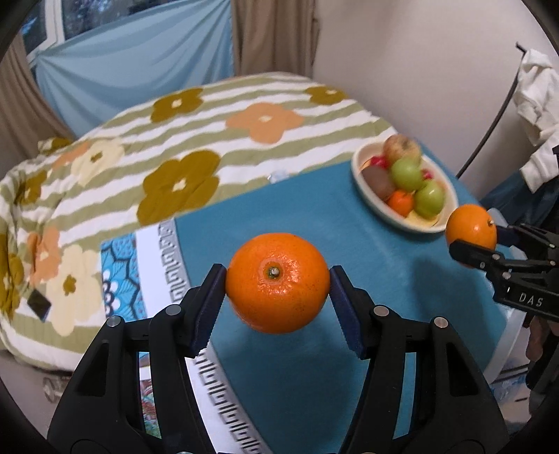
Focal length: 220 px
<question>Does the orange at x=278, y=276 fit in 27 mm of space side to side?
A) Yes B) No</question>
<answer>B</answer>
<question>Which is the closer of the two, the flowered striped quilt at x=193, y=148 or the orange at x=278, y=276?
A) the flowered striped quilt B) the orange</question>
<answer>B</answer>
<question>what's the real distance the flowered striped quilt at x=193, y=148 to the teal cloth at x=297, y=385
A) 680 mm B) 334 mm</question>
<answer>A</answer>
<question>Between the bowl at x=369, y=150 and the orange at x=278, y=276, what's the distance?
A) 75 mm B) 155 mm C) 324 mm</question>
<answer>C</answer>
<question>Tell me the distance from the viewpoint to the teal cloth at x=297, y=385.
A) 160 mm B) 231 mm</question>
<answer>A</answer>
